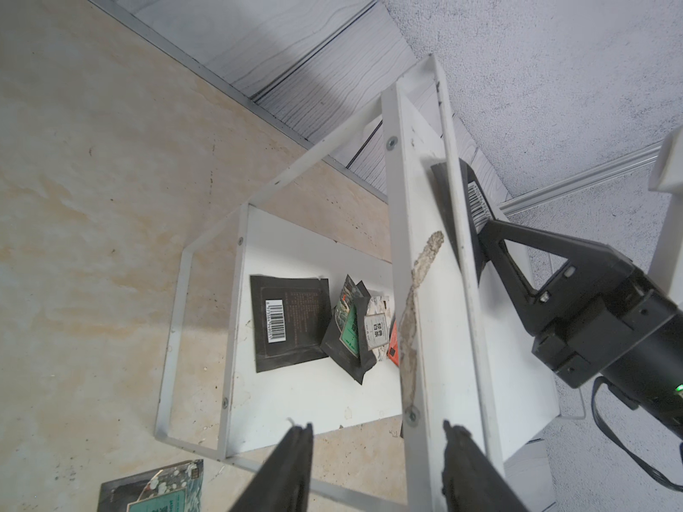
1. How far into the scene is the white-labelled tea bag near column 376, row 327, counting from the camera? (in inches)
Its depth is about 13.5 in.
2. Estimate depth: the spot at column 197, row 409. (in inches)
Looks like 13.8 in.
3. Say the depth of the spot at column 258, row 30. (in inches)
Maybe 16.3 in.
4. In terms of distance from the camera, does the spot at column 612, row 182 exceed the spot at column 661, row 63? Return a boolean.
true
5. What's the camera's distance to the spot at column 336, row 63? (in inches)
The spot at column 336, row 63 sits about 17.9 in away.
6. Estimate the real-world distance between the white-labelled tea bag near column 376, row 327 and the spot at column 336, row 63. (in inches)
roughly 14.9 in
